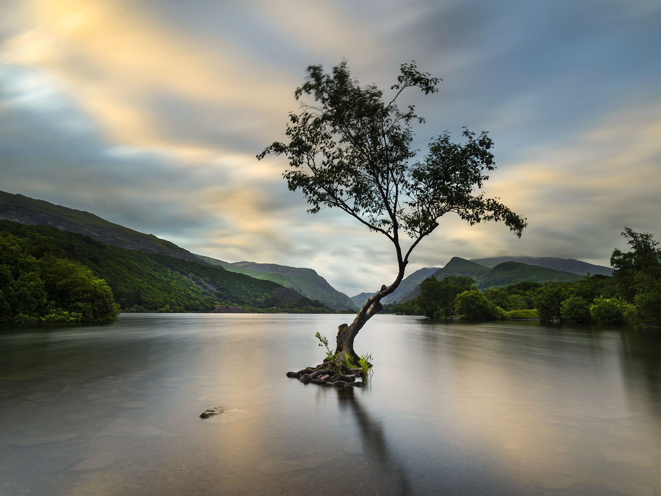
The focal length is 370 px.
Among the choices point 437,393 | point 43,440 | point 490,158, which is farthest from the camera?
point 490,158

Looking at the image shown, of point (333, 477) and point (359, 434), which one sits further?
point (359, 434)

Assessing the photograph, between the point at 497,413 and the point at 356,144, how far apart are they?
14.4 m

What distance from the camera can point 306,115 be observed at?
20.3 metres

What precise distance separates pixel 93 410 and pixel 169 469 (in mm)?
6744

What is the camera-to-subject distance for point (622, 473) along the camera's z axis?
7627 millimetres

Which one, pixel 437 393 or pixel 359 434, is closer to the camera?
pixel 359 434

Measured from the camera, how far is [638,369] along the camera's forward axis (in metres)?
23.6

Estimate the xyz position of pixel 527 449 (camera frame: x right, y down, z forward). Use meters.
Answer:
(4.71, 4.83, 8.98)

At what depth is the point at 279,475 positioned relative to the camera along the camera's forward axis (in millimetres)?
7034

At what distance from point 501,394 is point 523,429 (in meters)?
5.57

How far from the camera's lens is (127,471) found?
7.02m

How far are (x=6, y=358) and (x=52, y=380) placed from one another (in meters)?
10.9

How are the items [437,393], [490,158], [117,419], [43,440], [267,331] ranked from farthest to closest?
[267,331] > [490,158] > [437,393] > [117,419] > [43,440]

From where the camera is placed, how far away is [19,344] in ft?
106

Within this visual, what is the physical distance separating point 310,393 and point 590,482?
33.5 feet

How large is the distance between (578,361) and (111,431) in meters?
30.2

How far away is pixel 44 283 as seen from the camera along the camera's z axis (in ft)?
234

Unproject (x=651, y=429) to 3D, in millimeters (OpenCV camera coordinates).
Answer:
(9428, 5322, 11128)

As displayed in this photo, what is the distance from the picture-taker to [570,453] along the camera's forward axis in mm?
8707

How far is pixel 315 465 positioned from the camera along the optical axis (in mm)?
7590

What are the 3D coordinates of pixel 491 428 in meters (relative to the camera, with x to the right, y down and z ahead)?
(4.67, 5.24, 10.85)

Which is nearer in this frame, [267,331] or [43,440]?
[43,440]
